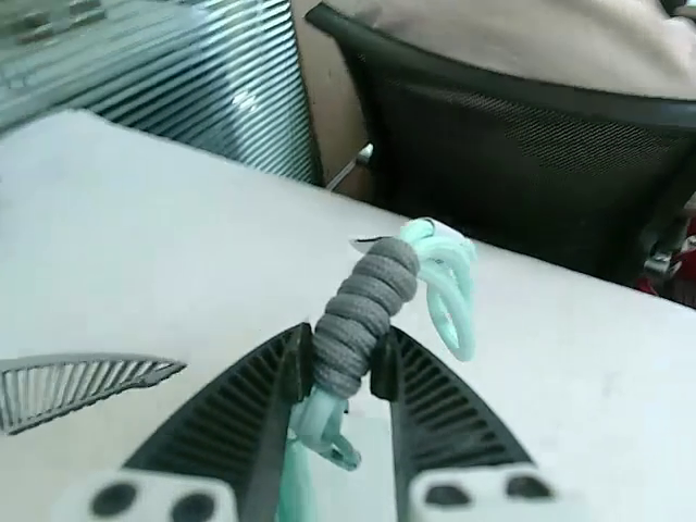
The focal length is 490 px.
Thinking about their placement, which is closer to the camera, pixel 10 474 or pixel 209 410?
pixel 209 410

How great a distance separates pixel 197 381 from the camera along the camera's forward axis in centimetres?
42.6

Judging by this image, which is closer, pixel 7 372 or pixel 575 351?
pixel 7 372

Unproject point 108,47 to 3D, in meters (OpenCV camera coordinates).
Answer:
(-0.452, -0.384, 0.882)

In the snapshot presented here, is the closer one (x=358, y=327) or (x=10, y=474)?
(x=358, y=327)

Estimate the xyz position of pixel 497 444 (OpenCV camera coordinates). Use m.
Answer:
(0.025, 0.033, 0.088)

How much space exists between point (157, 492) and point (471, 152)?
590 mm

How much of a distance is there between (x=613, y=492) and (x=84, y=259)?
0.542m

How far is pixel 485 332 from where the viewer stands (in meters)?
0.462

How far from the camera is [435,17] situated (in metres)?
0.533

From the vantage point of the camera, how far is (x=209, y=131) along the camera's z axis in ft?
3.776

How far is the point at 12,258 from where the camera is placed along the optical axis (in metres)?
0.534

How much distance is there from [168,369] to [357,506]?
233 mm

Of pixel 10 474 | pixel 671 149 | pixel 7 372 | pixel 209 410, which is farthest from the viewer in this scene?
pixel 671 149

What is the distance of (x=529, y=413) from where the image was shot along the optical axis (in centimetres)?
40.5

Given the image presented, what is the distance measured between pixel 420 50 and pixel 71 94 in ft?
2.109

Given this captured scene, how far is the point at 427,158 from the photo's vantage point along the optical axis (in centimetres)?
66.3

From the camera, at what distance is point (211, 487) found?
0.073 m

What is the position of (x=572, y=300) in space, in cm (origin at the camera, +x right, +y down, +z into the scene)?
(21.1, 3.9, 49.0)

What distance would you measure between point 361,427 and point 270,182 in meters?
0.353

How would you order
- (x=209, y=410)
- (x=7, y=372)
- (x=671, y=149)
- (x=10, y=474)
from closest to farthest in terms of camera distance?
(x=209, y=410) < (x=7, y=372) < (x=10, y=474) < (x=671, y=149)

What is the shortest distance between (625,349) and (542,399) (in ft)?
0.336

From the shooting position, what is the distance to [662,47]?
0.469 m
